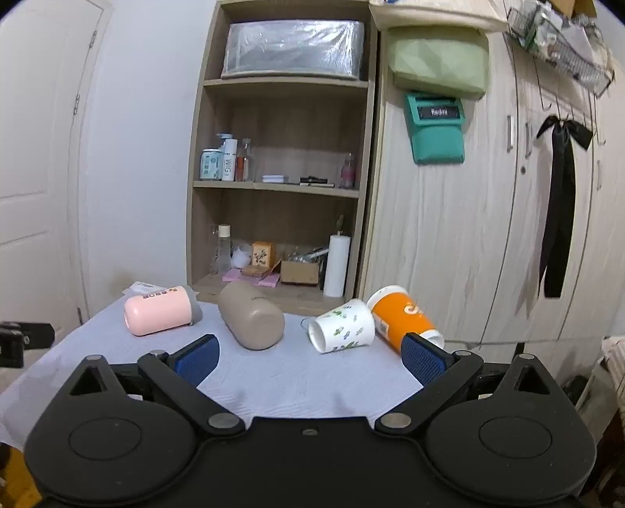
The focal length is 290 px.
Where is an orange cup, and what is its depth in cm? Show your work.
Position in the image: (395, 313)
Edge pixels: (385, 339), (420, 310)
Size in the image = √((420 - 385)² + (339 - 310)²) = 45 px
Actual size ≈ 7.2 cm
Depth = focal length · actual size / size in the image = 290 · 7.2 / 45 = 46.4 cm
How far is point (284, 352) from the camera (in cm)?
40.7
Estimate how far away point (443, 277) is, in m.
0.691
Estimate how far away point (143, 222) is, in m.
1.153
